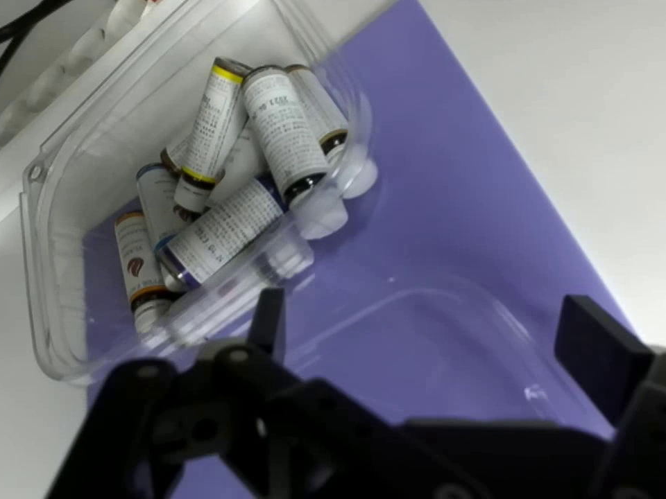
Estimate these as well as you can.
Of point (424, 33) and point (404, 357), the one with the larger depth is point (424, 33).
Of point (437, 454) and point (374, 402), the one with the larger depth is point (374, 402).
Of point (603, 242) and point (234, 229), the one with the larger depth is point (234, 229).
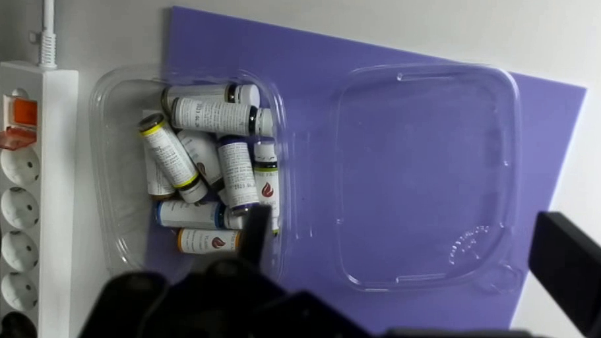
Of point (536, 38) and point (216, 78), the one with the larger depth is point (216, 78).
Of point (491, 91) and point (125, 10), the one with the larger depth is point (125, 10).
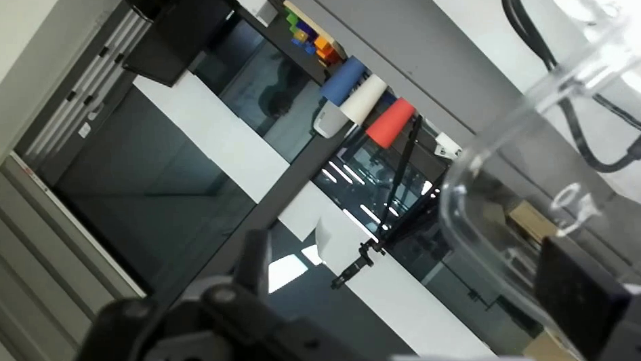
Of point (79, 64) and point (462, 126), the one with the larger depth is point (79, 64).
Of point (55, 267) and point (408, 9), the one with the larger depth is point (55, 267).
